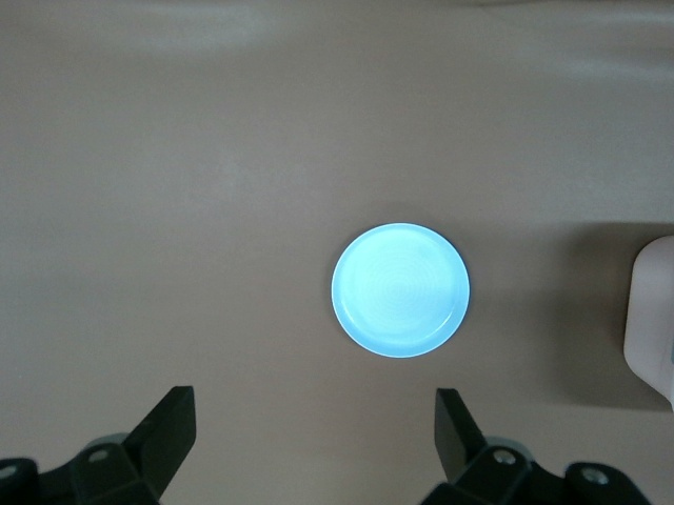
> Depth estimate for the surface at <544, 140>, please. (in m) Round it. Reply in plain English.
The surface at <544, 140> sits about 0.53m away.
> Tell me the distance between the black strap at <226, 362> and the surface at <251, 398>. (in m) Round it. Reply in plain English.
There isn't a black strap in this view.
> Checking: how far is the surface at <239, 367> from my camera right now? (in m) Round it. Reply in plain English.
The surface at <239, 367> sits about 0.61m away.
